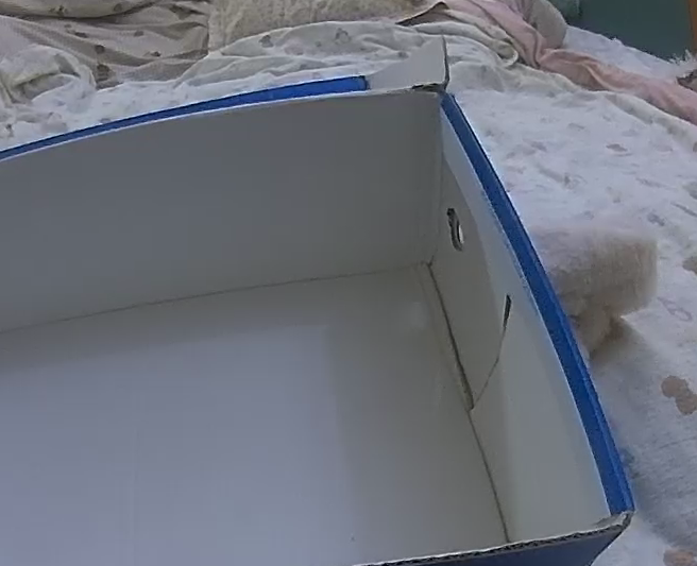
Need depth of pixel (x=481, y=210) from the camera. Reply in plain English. It's about 27.5 cm away.
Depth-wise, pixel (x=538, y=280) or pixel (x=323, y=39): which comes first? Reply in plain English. Pixel (x=538, y=280) is closer to the camera.
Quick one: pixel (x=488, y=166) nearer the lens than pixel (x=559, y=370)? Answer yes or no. no
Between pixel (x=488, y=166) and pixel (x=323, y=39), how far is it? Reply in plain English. I'd say 87.6 cm.
